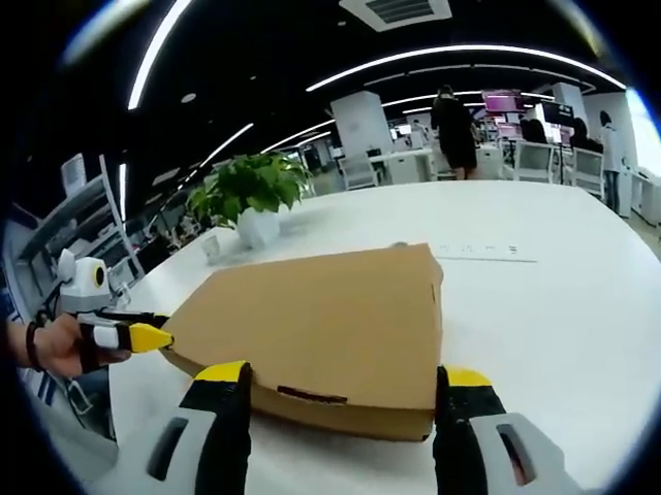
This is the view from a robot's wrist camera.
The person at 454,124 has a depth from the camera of 73 in.
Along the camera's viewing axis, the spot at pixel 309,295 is 6 in out.
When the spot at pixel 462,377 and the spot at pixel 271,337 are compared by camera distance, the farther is the spot at pixel 271,337.
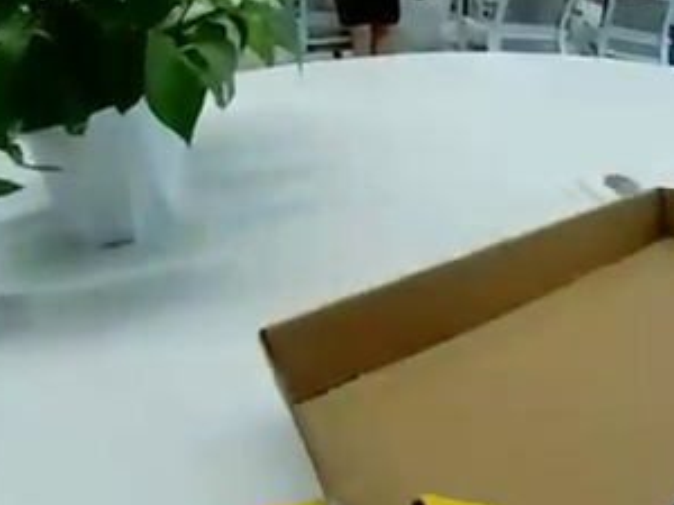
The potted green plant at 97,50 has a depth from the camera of 11 in.
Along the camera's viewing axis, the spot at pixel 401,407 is 8 in out.
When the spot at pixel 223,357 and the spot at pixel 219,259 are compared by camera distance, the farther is the spot at pixel 219,259.
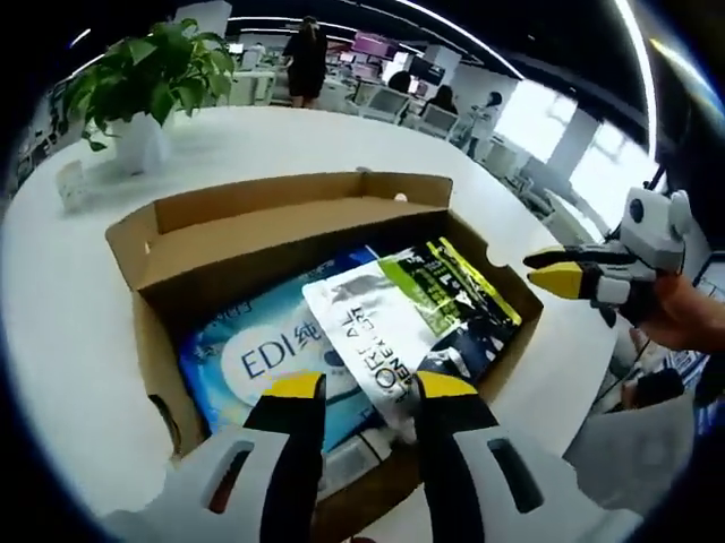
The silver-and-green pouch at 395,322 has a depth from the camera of 6 in.
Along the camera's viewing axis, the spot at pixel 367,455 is 5 in out.
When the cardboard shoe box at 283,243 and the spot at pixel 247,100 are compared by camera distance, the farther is the spot at pixel 247,100.
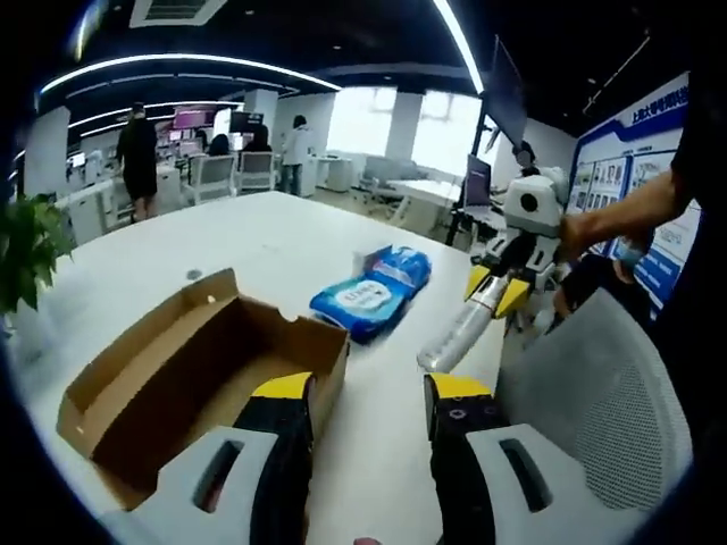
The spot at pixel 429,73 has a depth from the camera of 128 in.
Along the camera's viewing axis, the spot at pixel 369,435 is 9 in out.
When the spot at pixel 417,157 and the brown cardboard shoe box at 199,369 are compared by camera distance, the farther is the spot at pixel 417,157.
